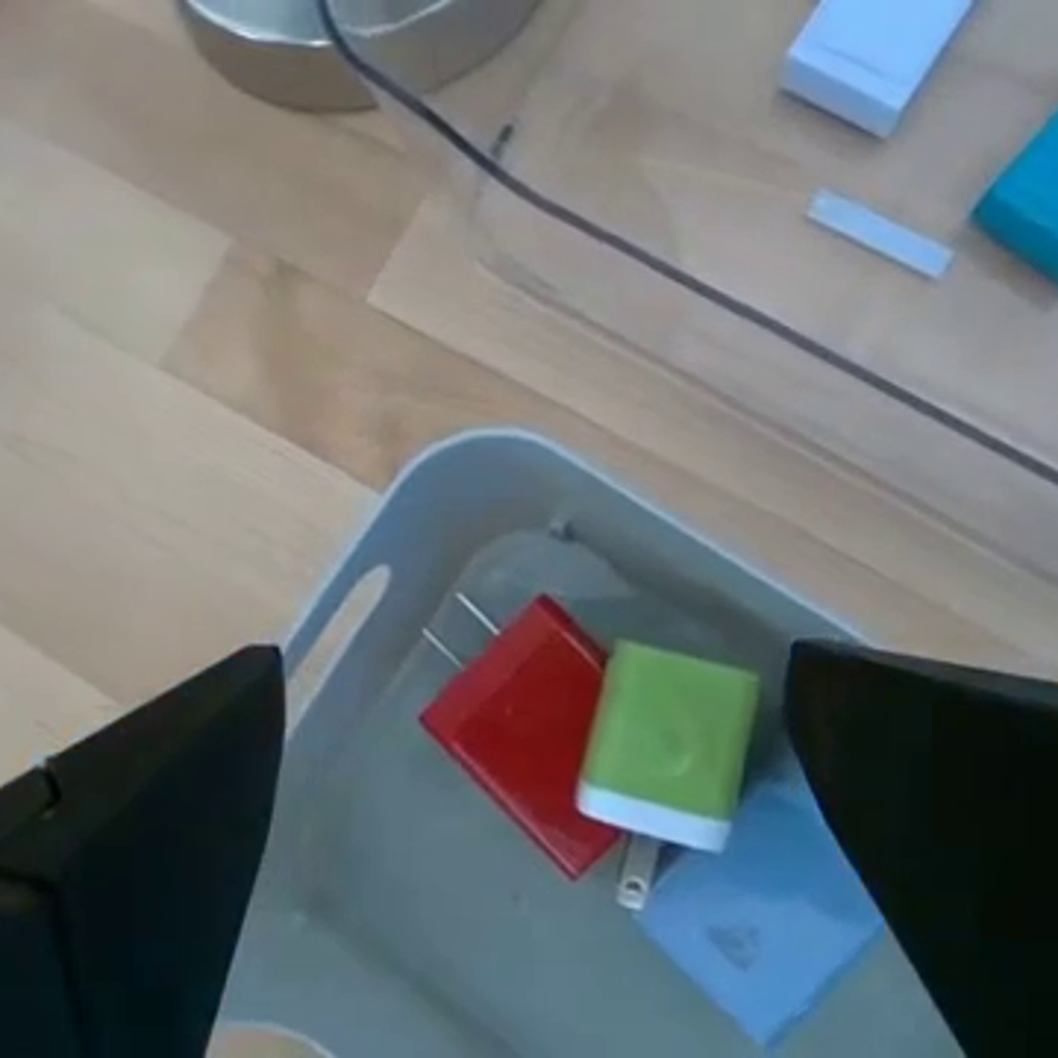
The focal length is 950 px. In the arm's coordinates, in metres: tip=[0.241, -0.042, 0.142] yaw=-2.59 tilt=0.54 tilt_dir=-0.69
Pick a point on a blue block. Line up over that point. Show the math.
Blue block: pixel (756, 927)
Going straight down, the gripper lands at: (594, 678)
Offset right in the image: about 0.035 m
Offset up in the image: about -0.056 m
Image right, in the arm's axes = (cos(yaw), sin(yaw)) = (cos(-2.59), sin(-2.59)) = (-0.852, -0.524)
Image up, in the arm's axes = (-sin(yaw), cos(yaw)) = (0.524, -0.852)
Move = offset right * image right + offset up * image up = 0.035 * (-0.852, -0.524) + (-0.056) * (0.524, -0.852) = (-0.059, 0.029) m
Goal = tip + move = (0.241, -0.042) + (-0.059, 0.029) = (0.182, -0.013) m
Length of the move = sqrt((-0.059)^2 + 0.029^2) = 0.066 m
Lined up to begin with (within 0.02 m)? 0.066 >= 0.02, so no
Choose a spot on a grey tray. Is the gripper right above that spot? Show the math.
Grey tray: pixel (401, 559)
Going straight down, the gripper lands at: (594, 678)
Offset right in the image: about -0.044 m
Offset up in the image: about 0.027 m
Image right, in the arm's axes = (cos(yaw), sin(yaw)) = (cos(-2.59), sin(-2.59)) = (-0.852, -0.524)
Image up, in the arm's axes = (-sin(yaw), cos(yaw)) = (0.524, -0.852)
Move = offset right * image right + offset up * image up = -0.044 * (-0.852, -0.524) + 0.027 * (0.524, -0.852) = (0.052, 0.000) m
Goal = tip + move = (0.241, -0.042) + (0.052, 0.000) = (0.293, -0.042) m
Length of the move = sqrt(0.052^2 + 0.000^2) = 0.052 m
Lined up (within 0.02 m)? 0.052 >= 0.02, so no
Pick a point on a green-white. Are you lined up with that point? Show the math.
Green-white: pixel (665, 733)
Going straight down, the gripper lands at: (594, 678)
Offset right in the image: about 0.015 m
Offset up in the image: about -0.010 m
Image right, in the arm's axes = (cos(yaw), sin(yaw)) = (cos(-2.59), sin(-2.59)) = (-0.852, -0.524)
Image up, in the arm's axes = (-sin(yaw), cos(yaw)) = (0.524, -0.852)
Move = offset right * image right + offset up * image up = 0.015 * (-0.852, -0.524) + (-0.010) * (0.524, -0.852) = (-0.018, 0.001) m
Goal = tip + move = (0.241, -0.042) + (-0.018, 0.001) = (0.223, -0.041) m
Length of the move = sqrt((-0.018)^2 + 0.001^2) = 0.018 m
Lined up (within 0.02 m)? 0.018 < 0.02, so yes
